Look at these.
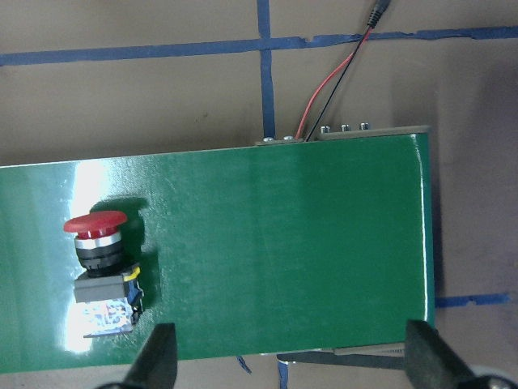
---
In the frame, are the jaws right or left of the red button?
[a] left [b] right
b
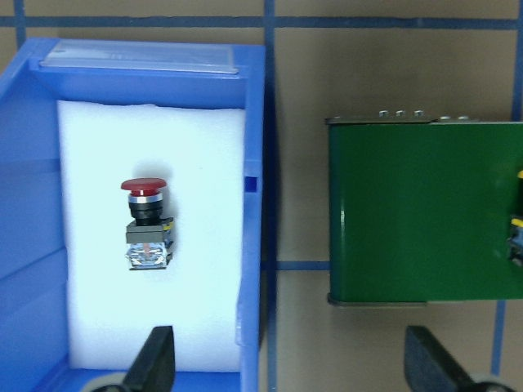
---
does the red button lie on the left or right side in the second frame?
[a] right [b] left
b
